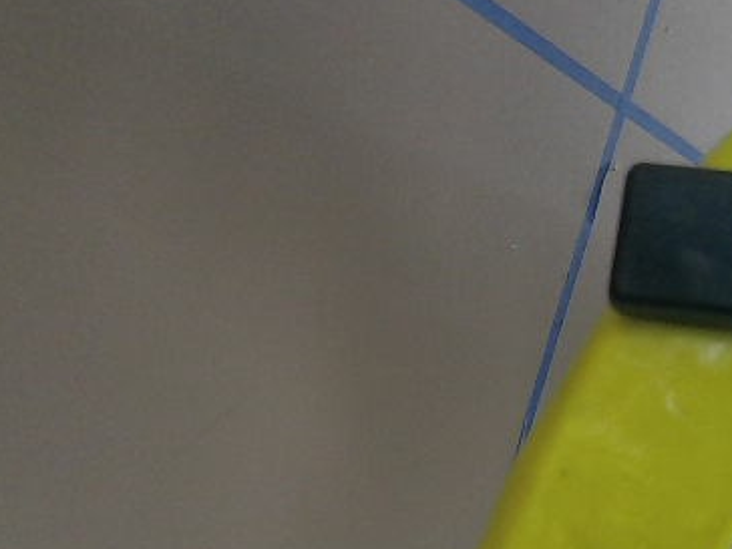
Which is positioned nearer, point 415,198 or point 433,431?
point 415,198

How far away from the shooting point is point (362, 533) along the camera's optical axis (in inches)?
19.65

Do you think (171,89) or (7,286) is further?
(171,89)

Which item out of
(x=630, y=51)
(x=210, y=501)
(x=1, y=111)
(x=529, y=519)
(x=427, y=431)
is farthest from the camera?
(x=630, y=51)

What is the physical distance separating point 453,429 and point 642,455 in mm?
405

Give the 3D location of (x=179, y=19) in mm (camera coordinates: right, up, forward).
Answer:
(-71, 98, 376)

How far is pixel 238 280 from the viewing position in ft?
1.36

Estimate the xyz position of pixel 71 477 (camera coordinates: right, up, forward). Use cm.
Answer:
(-11.7, -8.1, 37.8)

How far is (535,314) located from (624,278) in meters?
0.44

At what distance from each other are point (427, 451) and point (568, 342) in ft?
0.44

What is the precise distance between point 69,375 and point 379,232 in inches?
6.54

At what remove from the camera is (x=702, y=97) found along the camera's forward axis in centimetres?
64.8

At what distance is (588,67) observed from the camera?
55.5 centimetres

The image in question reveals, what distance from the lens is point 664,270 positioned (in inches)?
5.14

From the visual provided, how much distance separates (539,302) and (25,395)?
0.32 meters

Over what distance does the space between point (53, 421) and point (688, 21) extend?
0.47 m

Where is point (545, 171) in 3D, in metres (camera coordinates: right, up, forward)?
(0.105, 0.060, 0.546)

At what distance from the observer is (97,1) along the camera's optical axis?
1.160 feet

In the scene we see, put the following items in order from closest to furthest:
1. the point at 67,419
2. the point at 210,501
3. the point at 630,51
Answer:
1. the point at 67,419
2. the point at 210,501
3. the point at 630,51

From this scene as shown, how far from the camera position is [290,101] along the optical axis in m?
0.42

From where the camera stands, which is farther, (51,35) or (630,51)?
(630,51)

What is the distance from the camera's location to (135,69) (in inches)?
14.46

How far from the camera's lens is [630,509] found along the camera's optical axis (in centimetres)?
13.2
